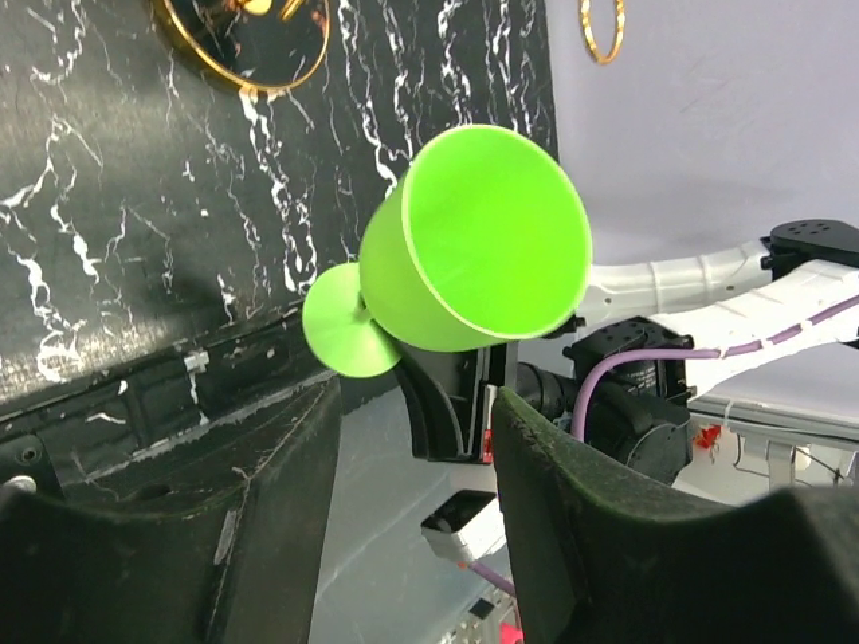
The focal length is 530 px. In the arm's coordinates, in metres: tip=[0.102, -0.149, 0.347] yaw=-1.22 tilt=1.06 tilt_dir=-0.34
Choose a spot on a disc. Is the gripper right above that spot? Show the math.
Disc: pixel (341, 332)
Spot straight below the gripper: (68, 310)
Gap right in the picture ≈ 0.100 m
Gap up in the picture ≈ -0.009 m
Picture right, in the arm's axes = (cos(yaw), sin(yaw)) = (cos(-1.22), sin(-1.22)) = (0.344, -0.939)
Picture up, in the arm's axes = (-sin(yaw), cos(yaw)) = (0.939, 0.344)
Move = gap right · picture right + gap up · picture up = 0.100 · (0.344, -0.939) + (-0.009) · (0.939, 0.344) = (0.026, -0.097) m
Target = tip + move = (0.102, -0.149) + (0.026, -0.097) = (0.128, -0.246) m
Length of the move = √(0.026² + (-0.097)²) = 0.100 m
Lined up (within 0.02 m)? 0.100 ≥ 0.02, so no
